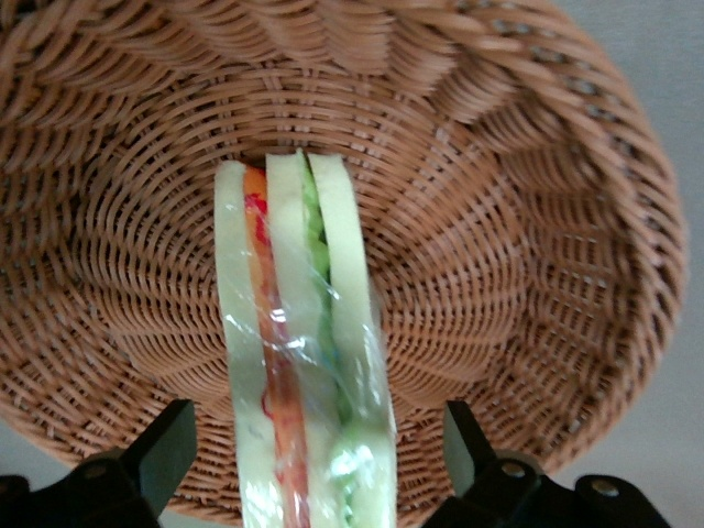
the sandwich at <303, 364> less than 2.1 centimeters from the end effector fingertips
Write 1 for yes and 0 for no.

0

